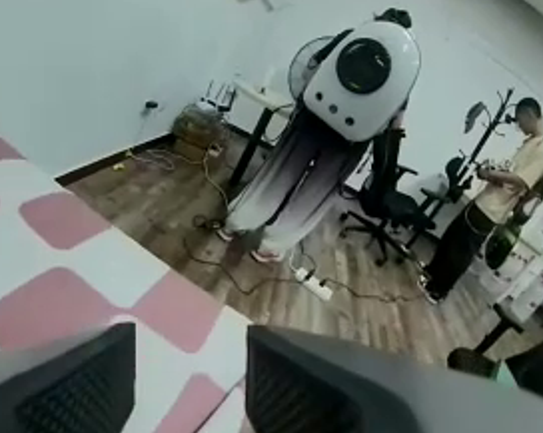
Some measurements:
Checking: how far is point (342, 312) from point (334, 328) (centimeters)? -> About 16.3 centimeters.
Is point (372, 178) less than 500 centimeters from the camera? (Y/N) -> Y.
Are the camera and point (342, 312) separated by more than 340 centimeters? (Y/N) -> N.
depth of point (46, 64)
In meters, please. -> About 0.789 meters.
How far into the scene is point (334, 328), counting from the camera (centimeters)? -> About 153.9 centimeters.
